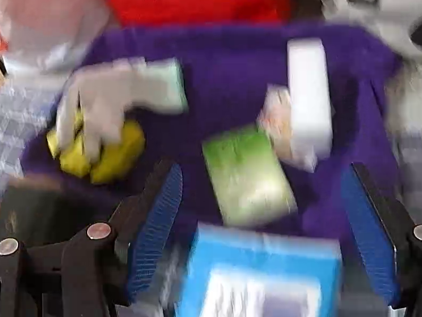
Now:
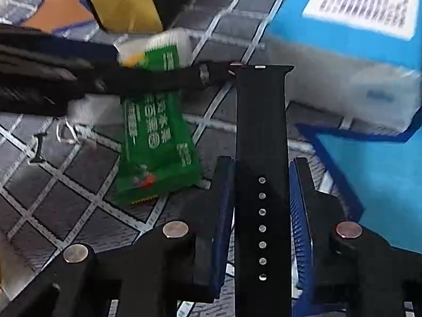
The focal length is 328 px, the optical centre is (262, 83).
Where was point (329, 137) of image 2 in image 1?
out of view
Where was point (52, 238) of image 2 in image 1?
out of view
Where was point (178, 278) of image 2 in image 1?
on the gripper
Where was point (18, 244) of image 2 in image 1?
out of view
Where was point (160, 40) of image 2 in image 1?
out of view
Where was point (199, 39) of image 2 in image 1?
out of view
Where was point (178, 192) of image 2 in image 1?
out of view
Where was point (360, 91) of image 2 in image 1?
out of view
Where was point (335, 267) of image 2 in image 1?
on the gripper
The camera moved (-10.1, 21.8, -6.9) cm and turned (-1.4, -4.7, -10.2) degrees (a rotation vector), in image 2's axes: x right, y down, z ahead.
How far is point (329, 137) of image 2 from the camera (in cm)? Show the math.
Same point in image 1: out of view, so can't triangulate
Depth by eye ≈ 19.2 cm
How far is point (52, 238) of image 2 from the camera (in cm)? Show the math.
Same point in image 1: out of view, so can't triangulate
Depth by eye ≈ 16.0 cm
